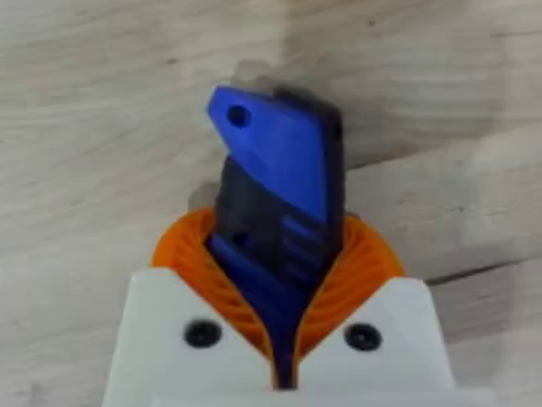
Q1. Quick one: depth of the point at (248, 122), in cm?
A1. 16.3

Q2. Compared to the point at (359, 71), how much farther from the lens is the point at (498, 320), in cm?
A2. 4.0

Q3. Estimate the depth separation of the point at (98, 252) relative to the point at (153, 6). [cm]
A3. 3.3

